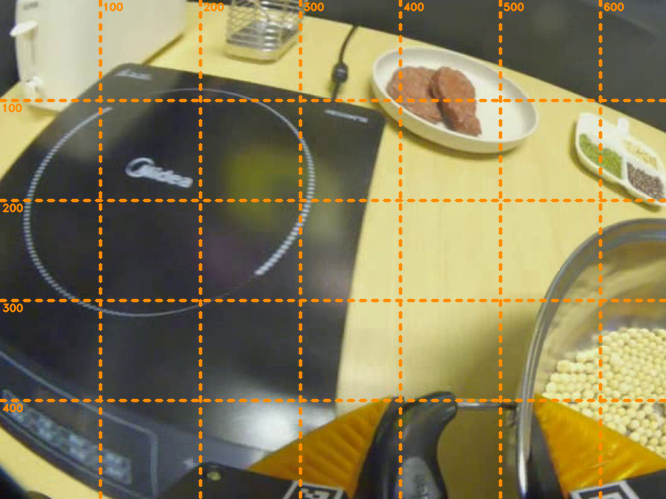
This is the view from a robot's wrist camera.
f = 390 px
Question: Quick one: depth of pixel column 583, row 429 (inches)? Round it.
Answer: 4

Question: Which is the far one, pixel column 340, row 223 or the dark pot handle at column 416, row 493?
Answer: pixel column 340, row 223

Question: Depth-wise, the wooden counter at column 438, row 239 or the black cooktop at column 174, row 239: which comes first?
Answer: black cooktop

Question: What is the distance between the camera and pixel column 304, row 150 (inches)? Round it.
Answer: 11

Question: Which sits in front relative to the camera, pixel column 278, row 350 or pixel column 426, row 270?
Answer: pixel column 278, row 350

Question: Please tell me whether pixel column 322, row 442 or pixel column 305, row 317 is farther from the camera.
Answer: pixel column 305, row 317

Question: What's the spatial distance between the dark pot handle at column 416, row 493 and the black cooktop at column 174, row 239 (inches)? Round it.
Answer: 7

